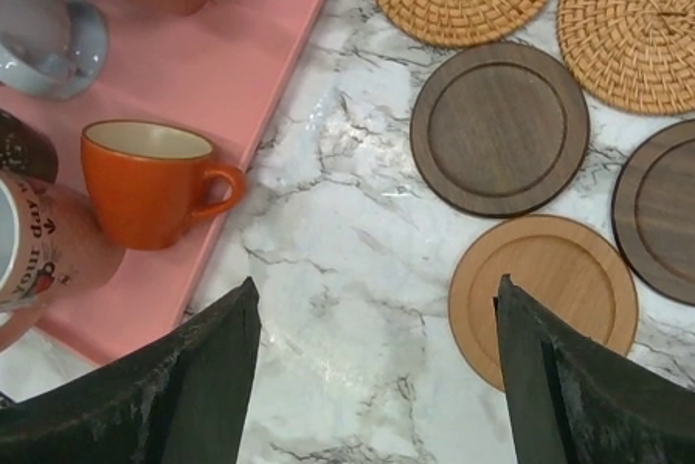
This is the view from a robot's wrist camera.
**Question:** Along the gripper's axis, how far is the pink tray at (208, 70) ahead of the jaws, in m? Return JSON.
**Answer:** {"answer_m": 0.210}

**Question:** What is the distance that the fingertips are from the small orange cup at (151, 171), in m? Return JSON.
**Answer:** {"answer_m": 0.181}

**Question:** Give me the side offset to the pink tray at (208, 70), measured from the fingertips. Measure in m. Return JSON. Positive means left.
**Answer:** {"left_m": 0.103}

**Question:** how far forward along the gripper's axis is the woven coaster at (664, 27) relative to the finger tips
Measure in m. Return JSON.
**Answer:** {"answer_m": 0.180}

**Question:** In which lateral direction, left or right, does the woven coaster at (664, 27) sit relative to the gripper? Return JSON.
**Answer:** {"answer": "right"}

